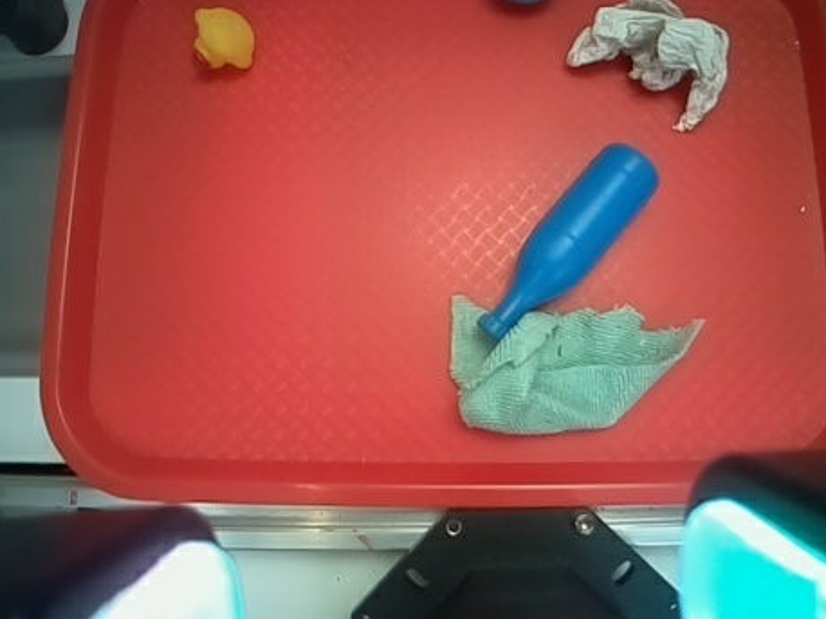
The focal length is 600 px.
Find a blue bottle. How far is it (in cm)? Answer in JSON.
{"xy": [579, 235], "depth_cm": 29.5}
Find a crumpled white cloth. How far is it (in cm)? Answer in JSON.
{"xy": [659, 42], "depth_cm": 30.7}
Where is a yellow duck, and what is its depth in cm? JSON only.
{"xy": [222, 38], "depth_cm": 31.2}
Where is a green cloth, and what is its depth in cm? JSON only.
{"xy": [559, 367], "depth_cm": 29.8}
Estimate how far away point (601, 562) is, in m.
0.272
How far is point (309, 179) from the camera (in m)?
0.324
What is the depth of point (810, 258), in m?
0.328
